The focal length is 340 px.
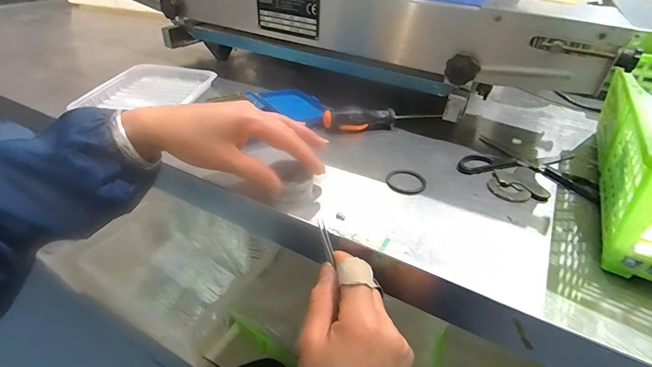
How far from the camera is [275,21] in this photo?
52.4cm

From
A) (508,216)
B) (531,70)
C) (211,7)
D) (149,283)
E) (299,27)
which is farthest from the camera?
(149,283)

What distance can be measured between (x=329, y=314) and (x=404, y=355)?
0.199 feet

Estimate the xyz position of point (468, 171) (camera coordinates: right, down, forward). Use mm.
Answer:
(162, -14, 388)

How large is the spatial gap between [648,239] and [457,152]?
0.20 m

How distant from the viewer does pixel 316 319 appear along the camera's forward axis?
0.836 ft

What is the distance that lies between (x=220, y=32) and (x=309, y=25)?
0.20 m

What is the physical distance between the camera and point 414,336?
715 mm

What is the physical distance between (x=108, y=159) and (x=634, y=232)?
40.9 cm

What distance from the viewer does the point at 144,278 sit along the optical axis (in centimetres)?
88.9

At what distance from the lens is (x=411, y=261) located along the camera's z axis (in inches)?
11.05

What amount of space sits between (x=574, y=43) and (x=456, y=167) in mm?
179

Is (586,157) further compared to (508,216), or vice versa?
(586,157)

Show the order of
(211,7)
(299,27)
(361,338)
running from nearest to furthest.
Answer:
(361,338)
(299,27)
(211,7)

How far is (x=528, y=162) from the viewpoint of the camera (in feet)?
1.35

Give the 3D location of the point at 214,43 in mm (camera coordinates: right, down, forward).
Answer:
(-205, -258, 631)

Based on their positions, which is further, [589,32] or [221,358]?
[221,358]

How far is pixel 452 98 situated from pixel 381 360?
1.078 ft

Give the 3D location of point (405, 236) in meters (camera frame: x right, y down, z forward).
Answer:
(0.070, 0.047, 0.303)

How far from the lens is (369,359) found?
227 mm

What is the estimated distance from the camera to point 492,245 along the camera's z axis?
0.30m

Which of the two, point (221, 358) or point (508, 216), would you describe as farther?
point (221, 358)

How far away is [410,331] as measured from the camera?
0.72 metres
